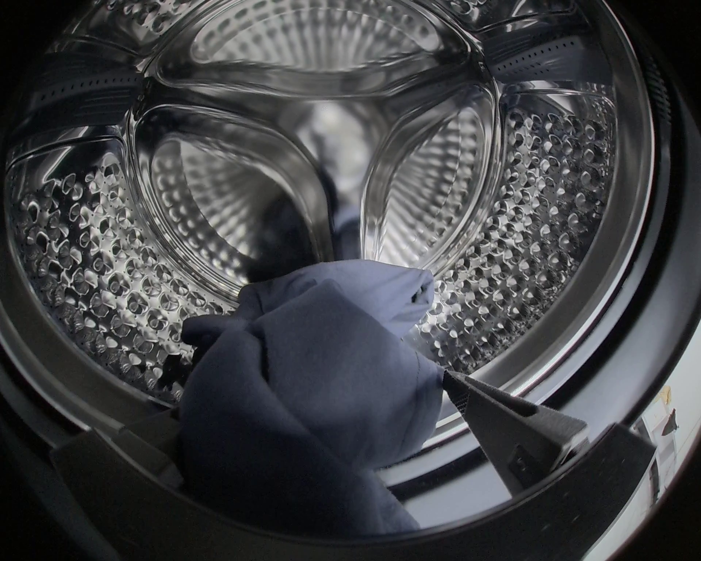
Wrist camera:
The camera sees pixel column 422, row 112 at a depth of 163 millimetres.
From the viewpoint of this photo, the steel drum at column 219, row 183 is 169 millimetres away.
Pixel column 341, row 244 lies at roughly 231 millimetres from the camera.
